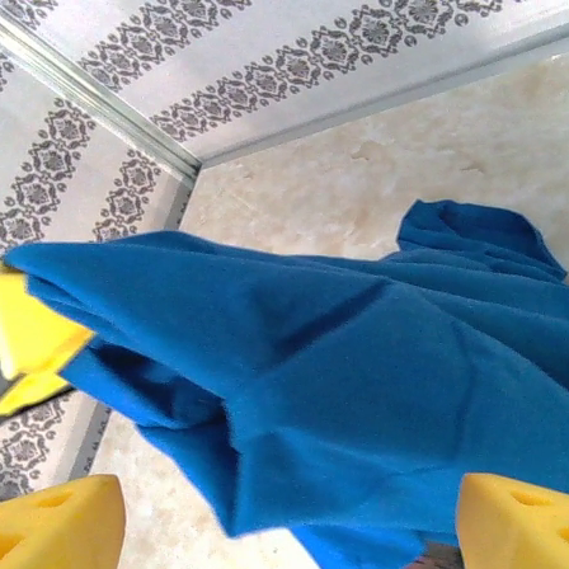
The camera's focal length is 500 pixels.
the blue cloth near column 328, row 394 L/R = right
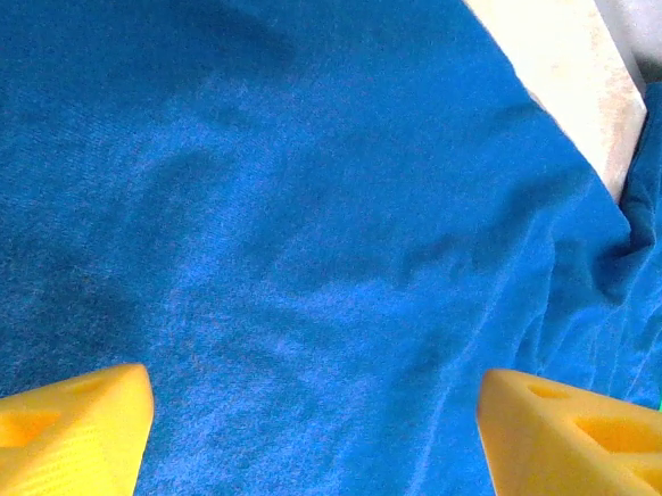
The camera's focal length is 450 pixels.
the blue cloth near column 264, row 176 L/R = left
